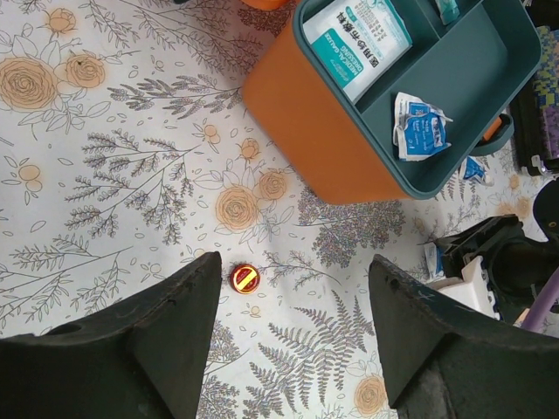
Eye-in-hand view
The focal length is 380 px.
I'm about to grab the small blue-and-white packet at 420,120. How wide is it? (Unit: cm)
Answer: 4.0 centimetres wide.
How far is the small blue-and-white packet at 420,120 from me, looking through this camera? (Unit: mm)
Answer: Looks like 285 millimetres.
